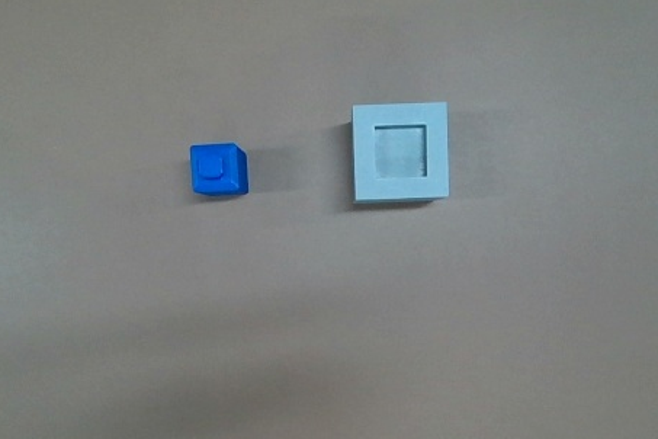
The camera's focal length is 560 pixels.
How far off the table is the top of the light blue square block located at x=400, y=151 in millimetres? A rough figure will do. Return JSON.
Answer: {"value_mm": 79}
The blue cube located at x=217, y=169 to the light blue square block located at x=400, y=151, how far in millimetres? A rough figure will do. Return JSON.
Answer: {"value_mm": 178}
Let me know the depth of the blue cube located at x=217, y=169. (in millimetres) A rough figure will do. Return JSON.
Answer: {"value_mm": 541}
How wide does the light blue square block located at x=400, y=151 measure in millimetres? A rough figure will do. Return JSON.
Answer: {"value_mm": 91}
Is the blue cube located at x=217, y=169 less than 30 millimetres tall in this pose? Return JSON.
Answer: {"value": false}
